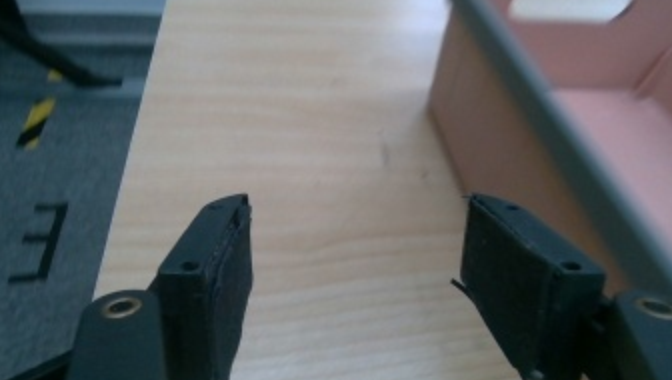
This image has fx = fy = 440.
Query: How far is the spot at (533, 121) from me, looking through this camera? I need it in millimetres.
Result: It's about 169mm away.
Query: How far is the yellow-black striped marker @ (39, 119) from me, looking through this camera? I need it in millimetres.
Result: It's about 1069mm away.
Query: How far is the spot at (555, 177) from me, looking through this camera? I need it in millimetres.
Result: It's about 166mm away.
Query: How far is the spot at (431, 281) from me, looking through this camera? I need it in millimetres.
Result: It's about 210mm away.
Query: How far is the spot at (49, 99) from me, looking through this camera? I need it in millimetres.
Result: It's about 1123mm away.
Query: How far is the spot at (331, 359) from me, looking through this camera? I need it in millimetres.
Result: It's about 178mm away.
